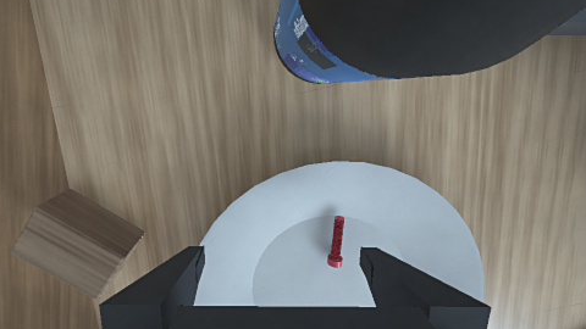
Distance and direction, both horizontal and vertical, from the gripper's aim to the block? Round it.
Left: 11 centimeters; up: 0 centimeters.
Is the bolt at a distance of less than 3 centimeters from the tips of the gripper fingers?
No.
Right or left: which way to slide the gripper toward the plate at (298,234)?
Right.
